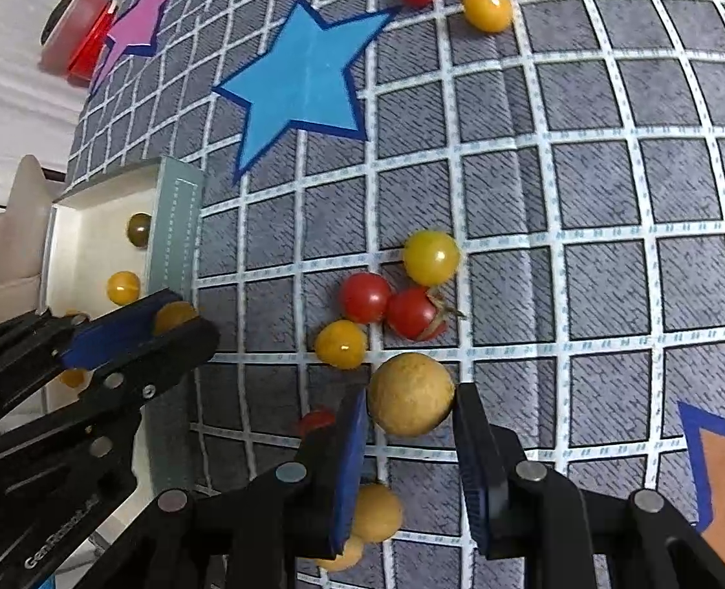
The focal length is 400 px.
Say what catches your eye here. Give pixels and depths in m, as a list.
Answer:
- tan longan [412, 394]: 0.109 m

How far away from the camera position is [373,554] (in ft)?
0.546

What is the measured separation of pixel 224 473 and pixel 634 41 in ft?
1.035

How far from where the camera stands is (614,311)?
5.07 inches

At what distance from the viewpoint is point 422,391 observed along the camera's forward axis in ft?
0.358

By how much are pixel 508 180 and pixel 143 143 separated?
0.280 meters

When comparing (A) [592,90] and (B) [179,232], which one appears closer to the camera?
(A) [592,90]

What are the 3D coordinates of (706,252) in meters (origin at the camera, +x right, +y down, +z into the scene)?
(0.133, -0.017, 0.111)

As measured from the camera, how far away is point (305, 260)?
0.190 metres

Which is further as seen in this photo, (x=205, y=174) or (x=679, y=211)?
(x=205, y=174)

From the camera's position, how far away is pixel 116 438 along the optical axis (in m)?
0.092

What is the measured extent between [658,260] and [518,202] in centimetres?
6.2

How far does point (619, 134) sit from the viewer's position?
0.423 feet

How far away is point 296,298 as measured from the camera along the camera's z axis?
191 mm

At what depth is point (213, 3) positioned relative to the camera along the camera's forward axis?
0.853 ft

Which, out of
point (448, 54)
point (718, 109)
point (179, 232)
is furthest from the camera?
point (179, 232)

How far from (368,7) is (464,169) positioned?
125mm

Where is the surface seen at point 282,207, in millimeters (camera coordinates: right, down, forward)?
(-41, -44, 199)
